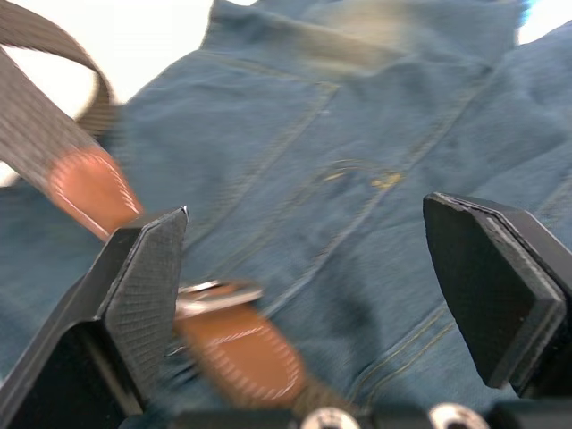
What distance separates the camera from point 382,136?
0.784 ft

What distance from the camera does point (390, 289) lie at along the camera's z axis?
0.156m

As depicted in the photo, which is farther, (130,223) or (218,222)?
(218,222)

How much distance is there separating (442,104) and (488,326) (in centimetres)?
21.9

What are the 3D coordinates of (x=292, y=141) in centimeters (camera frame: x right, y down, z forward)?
(0.5, -4.9, 24.6)

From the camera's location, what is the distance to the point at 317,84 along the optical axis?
0.293 m

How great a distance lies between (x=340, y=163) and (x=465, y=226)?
5.81 inches

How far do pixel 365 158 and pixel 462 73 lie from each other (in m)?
0.122

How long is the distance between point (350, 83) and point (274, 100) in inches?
2.54

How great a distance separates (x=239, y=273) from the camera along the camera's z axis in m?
0.175

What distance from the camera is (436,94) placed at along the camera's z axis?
25.9cm

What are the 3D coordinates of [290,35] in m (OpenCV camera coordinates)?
(0.006, -0.173, 0.341)

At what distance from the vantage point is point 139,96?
0.300m

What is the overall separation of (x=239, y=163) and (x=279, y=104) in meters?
0.072

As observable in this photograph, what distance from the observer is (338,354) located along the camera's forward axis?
142 mm

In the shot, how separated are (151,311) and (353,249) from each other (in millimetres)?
117

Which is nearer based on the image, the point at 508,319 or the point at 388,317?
the point at 508,319

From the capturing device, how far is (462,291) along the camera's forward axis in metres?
0.080

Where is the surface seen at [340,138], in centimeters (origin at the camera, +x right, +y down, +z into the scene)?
(3.8, -5.0, 24.1)

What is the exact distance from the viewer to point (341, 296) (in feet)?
0.519

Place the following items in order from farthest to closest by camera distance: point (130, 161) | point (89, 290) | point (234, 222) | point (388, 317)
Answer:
point (130, 161), point (234, 222), point (388, 317), point (89, 290)

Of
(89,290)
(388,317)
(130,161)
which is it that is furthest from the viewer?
(130,161)

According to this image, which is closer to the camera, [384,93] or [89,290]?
[89,290]
